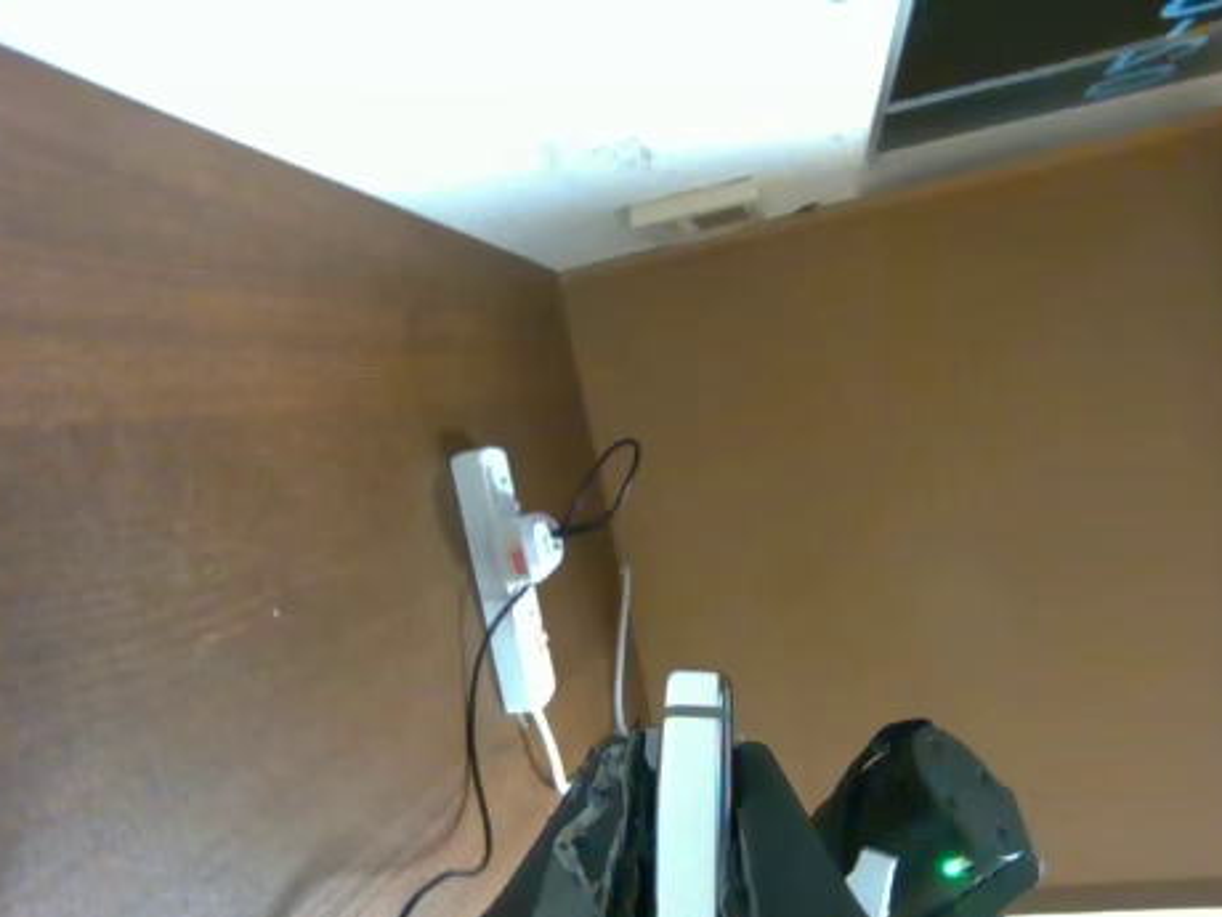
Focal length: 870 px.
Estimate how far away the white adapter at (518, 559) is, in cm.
68.8
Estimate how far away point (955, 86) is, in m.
0.852
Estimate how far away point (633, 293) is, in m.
1.029
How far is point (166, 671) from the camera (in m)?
0.353
